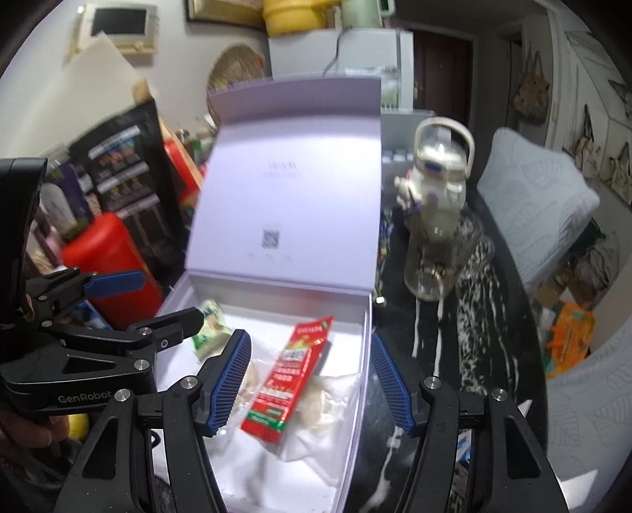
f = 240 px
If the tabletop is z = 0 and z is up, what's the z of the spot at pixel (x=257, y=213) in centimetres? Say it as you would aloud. eleven centimetres
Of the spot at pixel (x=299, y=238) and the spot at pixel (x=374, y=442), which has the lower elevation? the spot at pixel (x=374, y=442)
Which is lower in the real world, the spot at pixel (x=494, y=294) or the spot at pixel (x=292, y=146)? the spot at pixel (x=494, y=294)
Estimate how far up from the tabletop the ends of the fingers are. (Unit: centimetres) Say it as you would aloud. twelve centimetres
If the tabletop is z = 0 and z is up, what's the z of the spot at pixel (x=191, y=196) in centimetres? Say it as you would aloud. twelve centimetres
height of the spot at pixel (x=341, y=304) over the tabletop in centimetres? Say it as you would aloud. four centimetres
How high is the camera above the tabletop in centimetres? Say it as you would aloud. twenty-four centimetres
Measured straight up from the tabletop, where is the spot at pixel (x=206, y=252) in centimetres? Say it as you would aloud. seven centimetres
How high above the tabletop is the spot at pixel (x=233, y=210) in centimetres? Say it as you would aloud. eleven centimetres
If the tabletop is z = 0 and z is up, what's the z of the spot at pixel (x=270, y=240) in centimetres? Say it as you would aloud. nine centimetres
